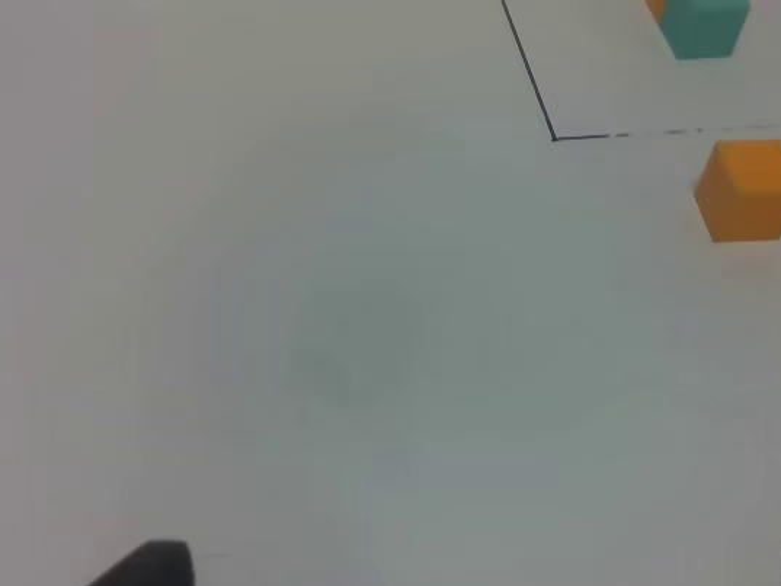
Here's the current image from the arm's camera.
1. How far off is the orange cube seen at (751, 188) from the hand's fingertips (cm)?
Around 39 centimeters to the orange cube seen at (751, 188).
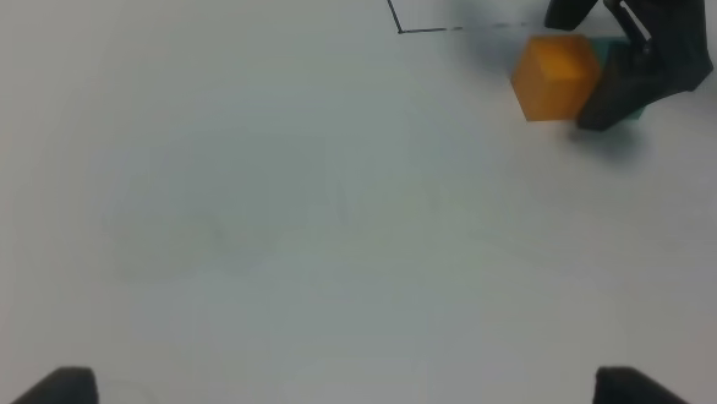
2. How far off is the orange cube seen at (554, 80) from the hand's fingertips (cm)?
Around 39 centimeters to the orange cube seen at (554, 80).
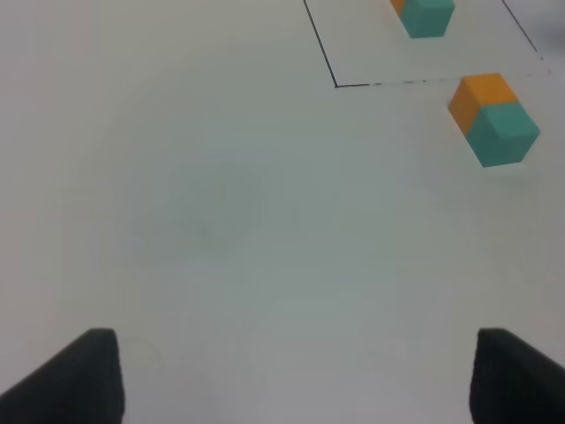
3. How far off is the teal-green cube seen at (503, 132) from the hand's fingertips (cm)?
Around 40 centimeters to the teal-green cube seen at (503, 132).
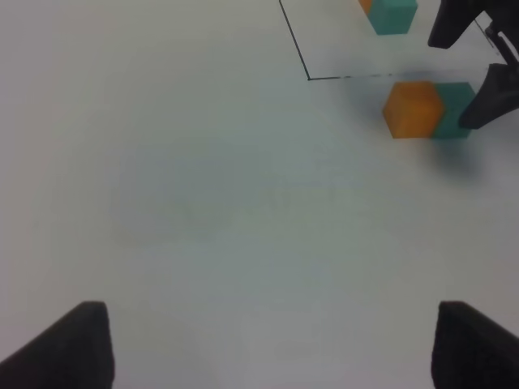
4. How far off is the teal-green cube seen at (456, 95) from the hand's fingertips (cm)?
Around 42 centimeters to the teal-green cube seen at (456, 95).
